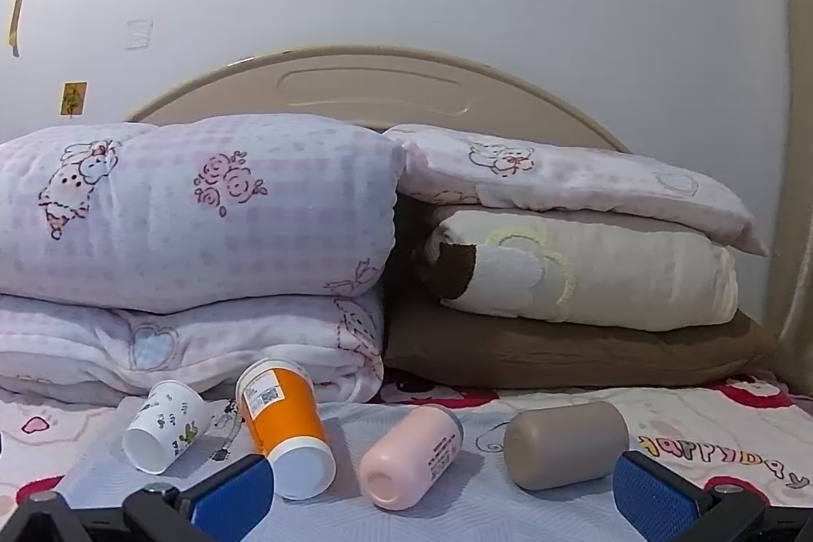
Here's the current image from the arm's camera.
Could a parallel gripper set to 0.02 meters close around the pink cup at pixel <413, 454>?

No.

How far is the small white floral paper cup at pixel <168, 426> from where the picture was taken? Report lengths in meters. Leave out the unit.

0.444

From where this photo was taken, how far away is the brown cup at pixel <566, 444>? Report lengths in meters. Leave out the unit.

0.457

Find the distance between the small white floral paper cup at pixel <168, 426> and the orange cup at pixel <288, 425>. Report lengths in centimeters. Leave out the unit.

12.2

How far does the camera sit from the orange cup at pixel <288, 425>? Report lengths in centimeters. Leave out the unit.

43.9

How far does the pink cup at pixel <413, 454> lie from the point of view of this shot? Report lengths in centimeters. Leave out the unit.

43.5

